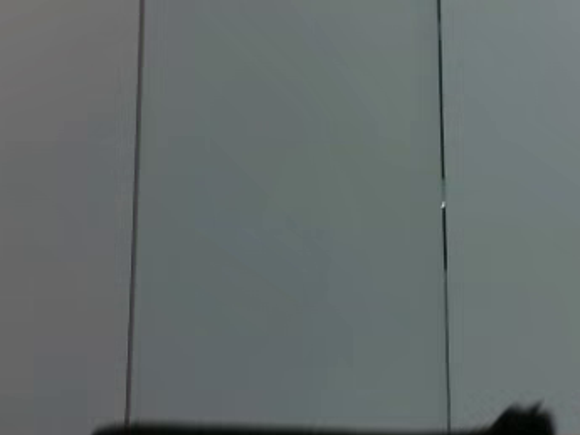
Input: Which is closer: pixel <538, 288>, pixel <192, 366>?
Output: pixel <192, 366>
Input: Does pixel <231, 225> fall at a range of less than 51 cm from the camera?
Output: no
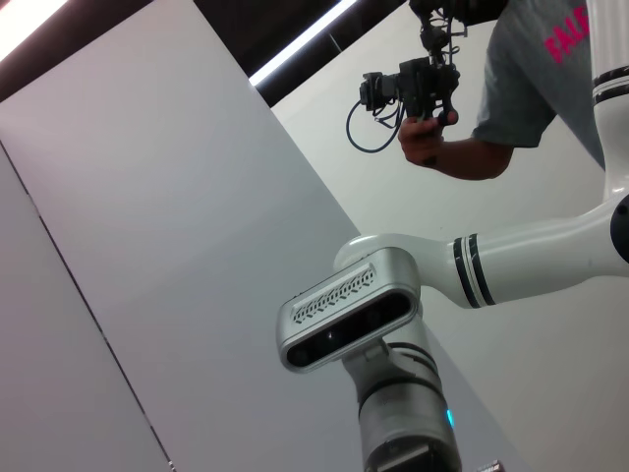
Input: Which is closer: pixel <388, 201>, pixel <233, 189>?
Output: pixel <233, 189>
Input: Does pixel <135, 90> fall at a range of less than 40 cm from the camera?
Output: no
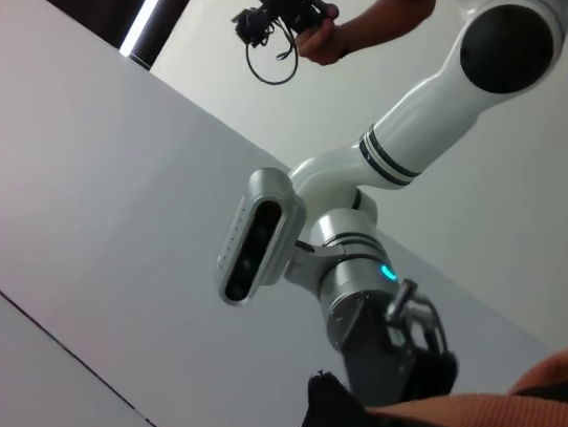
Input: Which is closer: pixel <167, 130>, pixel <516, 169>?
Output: pixel <167, 130>
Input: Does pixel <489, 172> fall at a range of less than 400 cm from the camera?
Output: yes
